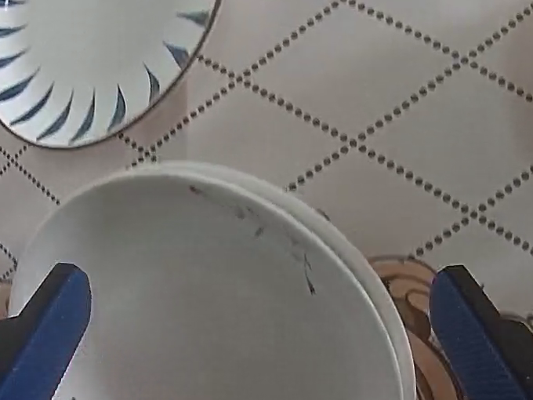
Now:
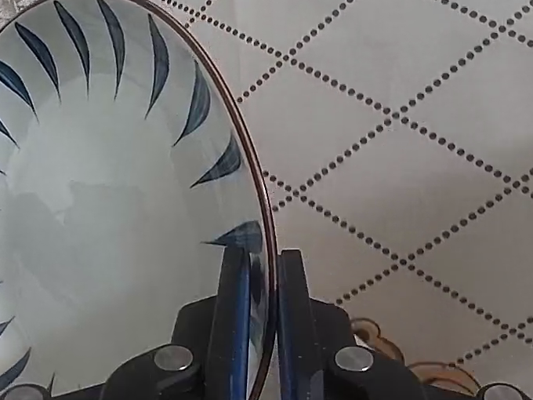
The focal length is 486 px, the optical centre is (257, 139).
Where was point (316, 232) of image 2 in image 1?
[260, 117]
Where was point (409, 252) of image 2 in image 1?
[359, 132]
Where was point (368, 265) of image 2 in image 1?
[316, 149]
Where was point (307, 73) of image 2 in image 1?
out of view
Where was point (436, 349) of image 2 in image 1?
[392, 239]
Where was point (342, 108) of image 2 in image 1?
out of view
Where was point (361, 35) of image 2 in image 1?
out of view
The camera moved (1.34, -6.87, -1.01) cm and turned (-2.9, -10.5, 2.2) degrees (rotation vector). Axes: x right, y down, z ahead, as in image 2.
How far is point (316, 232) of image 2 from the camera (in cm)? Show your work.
In image 1: (260, 117)
Lens distortion: small
Without the rotation = (260, 117) rotated by (2.9, 10.5, -2.2) degrees = (349, 90)
Shift in y = 90 - 232 = -142 px
Pixels from centre = 90 - 139 = -49 px
Depth = (focal length × move down - pixels from centre × move ahead) / shift = (486 × (-6.87) - (-49) × (-1.01)) / (-142) = (-3338.82 - 49.49) / (-142) = -3388.31 / (-142) = 23.9 cm
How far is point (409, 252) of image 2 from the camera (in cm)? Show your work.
In image 1: (359, 132)
Lens distortion: too large to triangulate
Depth by eye ≈ 21.4 cm
